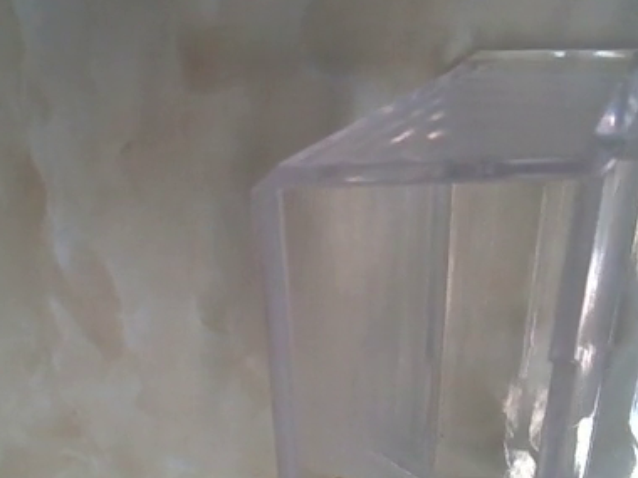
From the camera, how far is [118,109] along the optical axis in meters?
0.133

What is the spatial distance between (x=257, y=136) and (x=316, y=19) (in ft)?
0.081

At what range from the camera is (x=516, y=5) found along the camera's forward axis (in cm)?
11.3

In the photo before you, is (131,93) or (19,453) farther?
(19,453)

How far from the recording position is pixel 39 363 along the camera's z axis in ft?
0.535

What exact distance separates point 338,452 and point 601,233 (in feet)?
0.249

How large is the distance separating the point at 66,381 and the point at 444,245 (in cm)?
10.1

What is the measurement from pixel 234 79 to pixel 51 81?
38mm

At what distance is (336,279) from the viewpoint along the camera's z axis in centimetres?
13.9

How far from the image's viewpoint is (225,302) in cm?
14.6

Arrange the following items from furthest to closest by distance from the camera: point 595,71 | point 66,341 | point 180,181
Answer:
point 66,341, point 180,181, point 595,71

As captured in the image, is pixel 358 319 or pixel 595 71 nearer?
pixel 595 71

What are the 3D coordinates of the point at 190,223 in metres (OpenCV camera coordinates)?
(-0.027, -0.003, 0.140)

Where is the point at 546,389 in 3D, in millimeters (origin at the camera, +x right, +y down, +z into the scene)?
(49, 33, 142)

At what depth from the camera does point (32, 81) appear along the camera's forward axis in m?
0.133

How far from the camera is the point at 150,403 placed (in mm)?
162

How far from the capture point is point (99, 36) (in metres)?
0.127

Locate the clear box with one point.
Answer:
[551,284]
